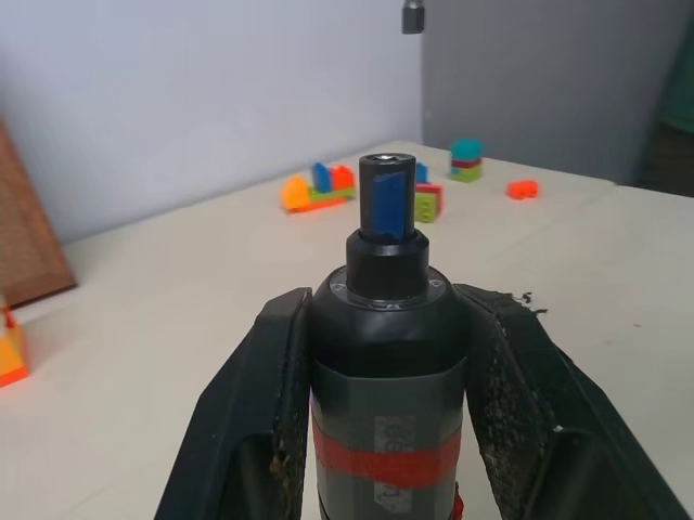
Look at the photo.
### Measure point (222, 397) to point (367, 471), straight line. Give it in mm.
37 mm

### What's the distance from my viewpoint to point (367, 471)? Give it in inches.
3.3 in

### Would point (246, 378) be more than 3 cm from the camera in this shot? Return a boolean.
true

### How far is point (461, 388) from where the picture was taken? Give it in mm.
85 mm

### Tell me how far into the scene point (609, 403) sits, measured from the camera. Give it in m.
0.063 m

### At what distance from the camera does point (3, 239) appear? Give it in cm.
42.9 cm

